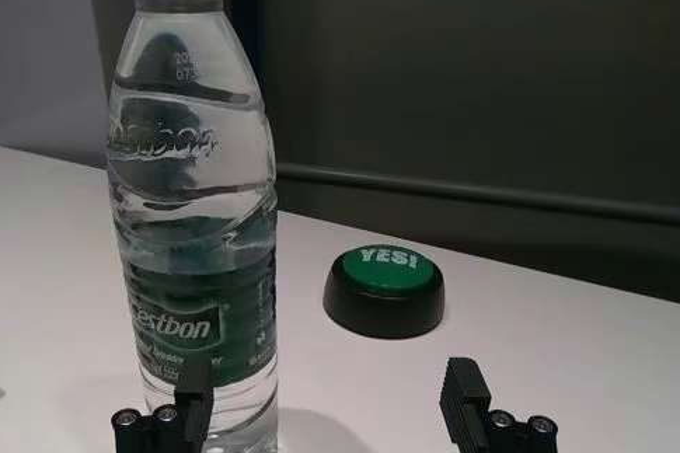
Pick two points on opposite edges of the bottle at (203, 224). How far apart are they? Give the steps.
True size ~ 6.0 cm
Opposite edges: (115, 228), (275, 221)
Size in pixels = sqrt((275 - 115)**2 + (228 - 221)**2) = 160 px
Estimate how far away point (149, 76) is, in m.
0.17
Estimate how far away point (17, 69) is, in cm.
72.7
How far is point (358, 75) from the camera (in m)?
0.84
